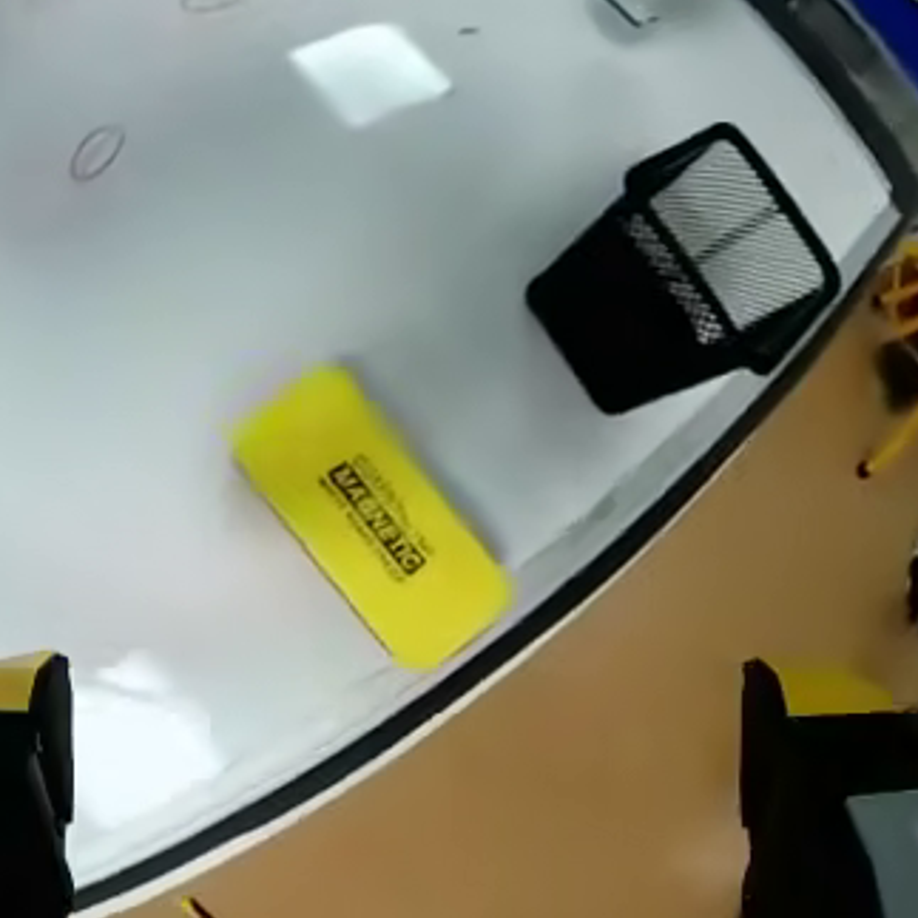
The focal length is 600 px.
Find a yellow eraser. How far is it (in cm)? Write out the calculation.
Pixel: (331, 467)
Opposite edges: (277, 398), (466, 640)
Size in the image = sqrt((466 - 277)**2 + (640 - 398)**2) = 307 px
Physical size ~ 10.7 cm
Depth = focal length * physical size / size in the image = 600 * 10.7 / 307 = 20.9 cm
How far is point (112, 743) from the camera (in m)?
0.188
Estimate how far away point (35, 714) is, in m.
0.066
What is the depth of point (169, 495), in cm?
21.4
